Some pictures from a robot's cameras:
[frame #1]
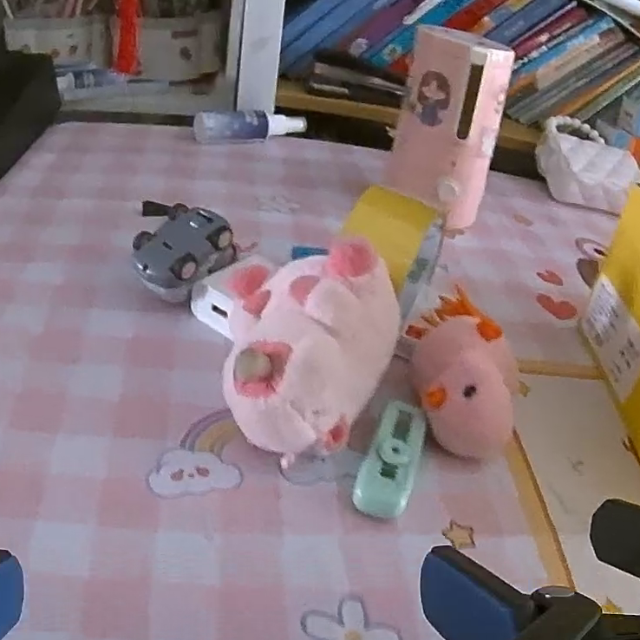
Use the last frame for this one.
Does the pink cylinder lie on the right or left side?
right

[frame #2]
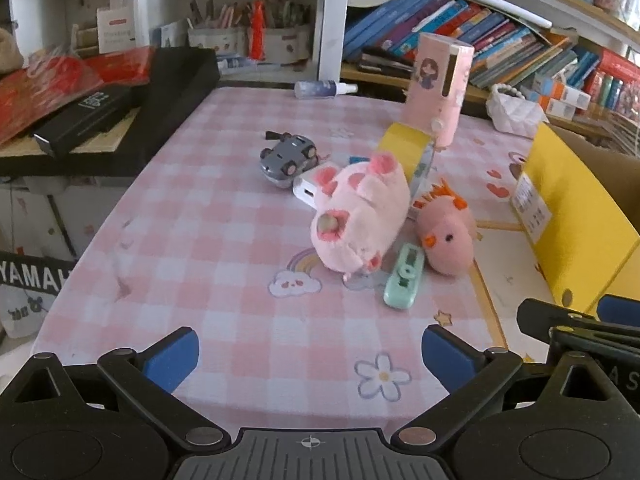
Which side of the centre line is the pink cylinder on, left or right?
right

